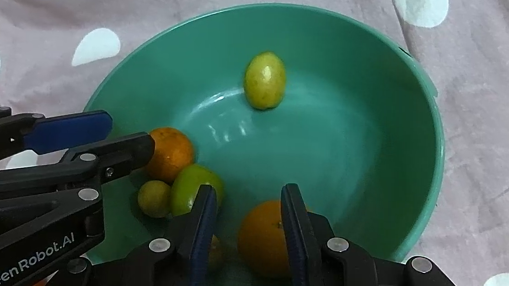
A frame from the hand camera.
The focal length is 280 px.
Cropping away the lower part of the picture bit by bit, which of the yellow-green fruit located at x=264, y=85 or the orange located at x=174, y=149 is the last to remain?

the yellow-green fruit

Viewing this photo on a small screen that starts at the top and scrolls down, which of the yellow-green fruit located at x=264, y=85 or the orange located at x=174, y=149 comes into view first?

the yellow-green fruit

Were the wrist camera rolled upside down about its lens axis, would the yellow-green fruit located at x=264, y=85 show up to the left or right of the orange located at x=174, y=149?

left

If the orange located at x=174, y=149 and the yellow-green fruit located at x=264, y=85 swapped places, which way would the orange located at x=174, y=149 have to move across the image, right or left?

right

